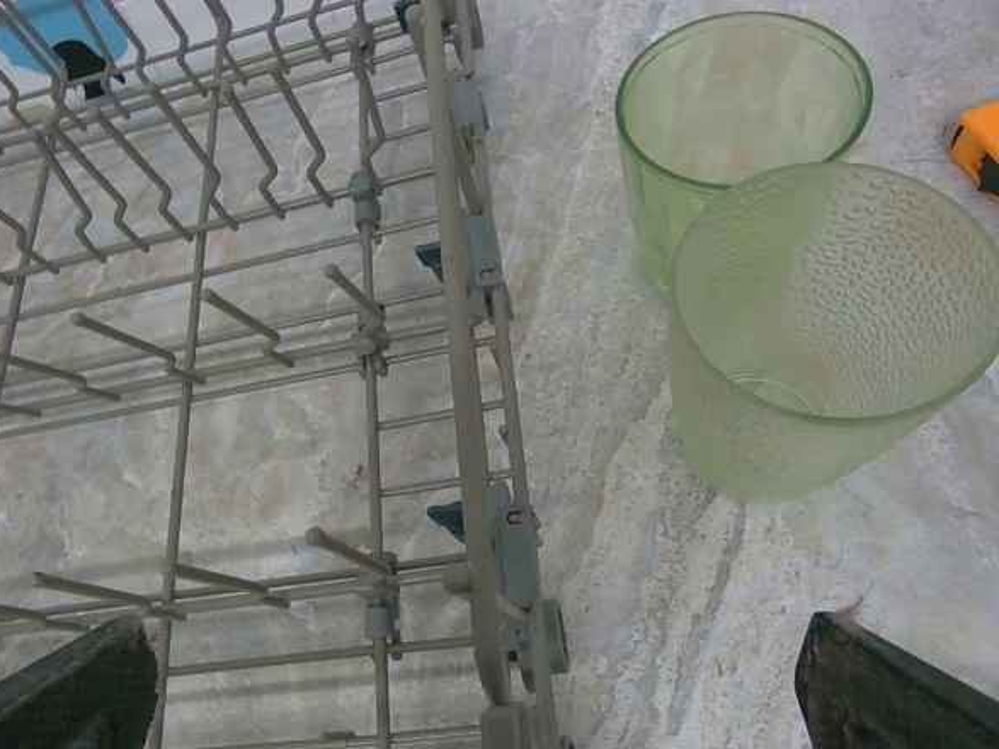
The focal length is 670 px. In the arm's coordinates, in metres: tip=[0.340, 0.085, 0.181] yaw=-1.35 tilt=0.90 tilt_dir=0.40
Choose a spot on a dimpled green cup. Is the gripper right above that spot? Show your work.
Dimpled green cup: at (829, 324)
Spot straight below the gripper: (497, 661)
Offset right in the image ≈ 0.096 m
Offset up in the image ≈ 0.110 m
Image right, in the arm's axes = (cos(yaw), sin(yaw)) = (cos(-1.35), sin(-1.35)) = (0.219, -0.976)
Image up, in the arm's axes = (-sin(yaw), cos(yaw)) = (0.976, 0.219)
Move = offset right × image right + offset up × image up = 0.096 × (0.219, -0.976) + 0.110 × (0.976, 0.219) = (0.128, -0.070) m
New position = tip + move = (0.340, 0.085) + (0.128, -0.070) = (0.468, 0.015) m
Distance to move = √(0.128² + (-0.070)²) = 0.146 m
Lined up (within 0.02 m)? 0.146 ≥ 0.02, so no
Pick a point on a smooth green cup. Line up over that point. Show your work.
Smooth green cup: at (746, 121)
Spot straight below the gripper: (497, 661)
Offset right in the image ≈ 0.091 m
Offset up in the image ≈ 0.218 m
Image right, in the arm's axes = (cos(yaw), sin(yaw)) = (cos(-1.35), sin(-1.35)) = (0.219, -0.976)
Image up, in the arm's axes = (-sin(yaw), cos(yaw)) = (0.976, 0.219)
Move = offset right × image right + offset up × image up = 0.091 × (0.219, -0.976) + 0.218 × (0.976, 0.219) = (0.233, -0.041) m
New position = tip + move = (0.340, 0.085) + (0.233, -0.041) = (0.573, 0.044) m
Distance to move = √(0.233² + (-0.041)²) = 0.237 m
Lined up before moving (within 0.02 m)? 0.237 ≥ 0.02, so no
